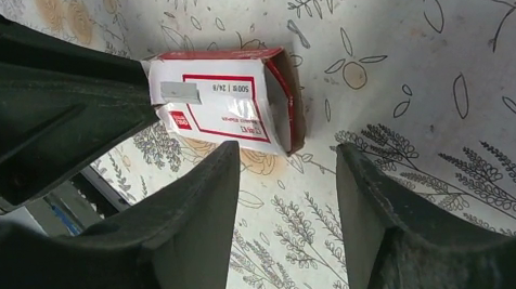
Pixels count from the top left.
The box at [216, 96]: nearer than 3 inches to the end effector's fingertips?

Yes

